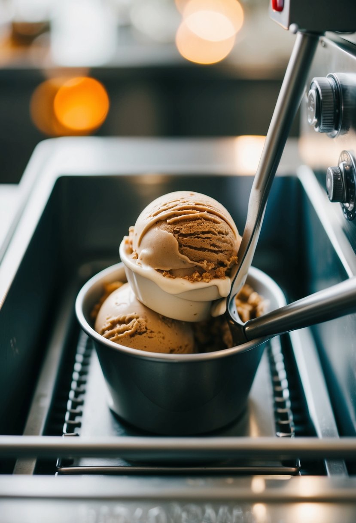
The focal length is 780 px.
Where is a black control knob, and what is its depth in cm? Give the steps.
Position in the image: (324, 105)
Edges: (323, 78), (325, 132)
Size in pixels = √((325 − 323)² + (132 − 78)²) = 54 px
Real size ≈ 2.8 cm
Distance = focal length × real size / size in pixels = 780 × 2.8 / 54 = 40.4 cm
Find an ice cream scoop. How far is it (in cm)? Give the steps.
Position in the image: (181, 254)
Edges: (169, 316), (193, 193)
Size in pixels = √((193 − 169)² + (316 − 193)²) = 125 px
Real size ≈ 6.8 cm
Distance = focal length × real size / size in pixels = 780 × 6.8 / 125 = 42.4 cm
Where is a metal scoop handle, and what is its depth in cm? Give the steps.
Position in the image: (274, 150)
Edges: (229, 300), (305, 33)
Size in pixels = √((305 − 229)² + (300 − 33)²) = 278 px
Real size ≈ 13.9 cm
Distance = focal length × real size / size in pixels = 780 × 13.9 / 278 = 39.0 cm
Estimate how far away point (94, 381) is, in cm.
46.5
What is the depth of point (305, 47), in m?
0.37
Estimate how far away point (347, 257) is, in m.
0.42
